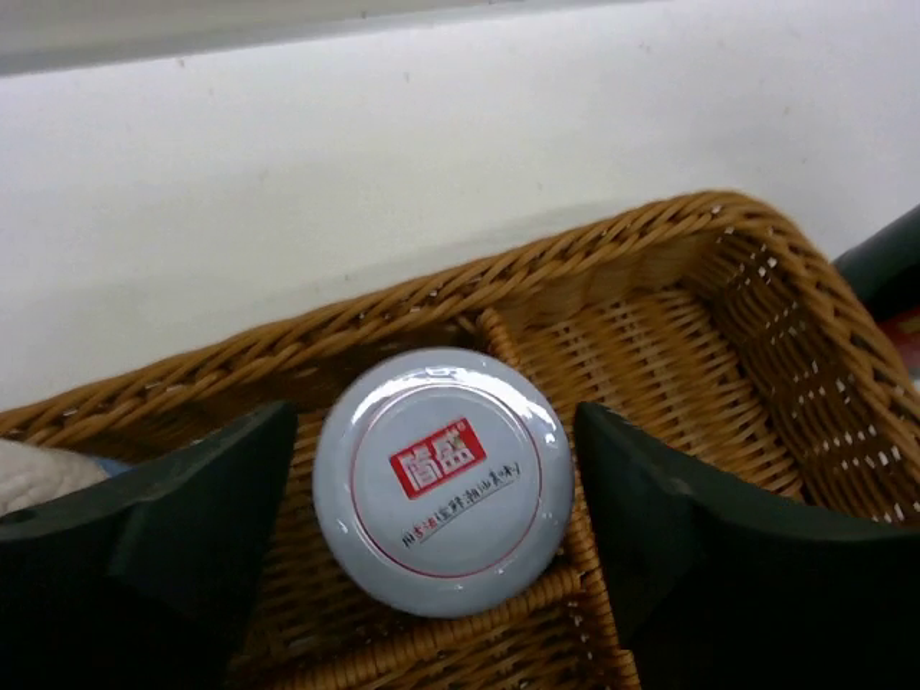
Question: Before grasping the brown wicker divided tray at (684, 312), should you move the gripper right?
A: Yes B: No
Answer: A: Yes

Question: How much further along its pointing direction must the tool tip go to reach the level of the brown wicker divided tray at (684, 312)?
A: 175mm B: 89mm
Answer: B: 89mm

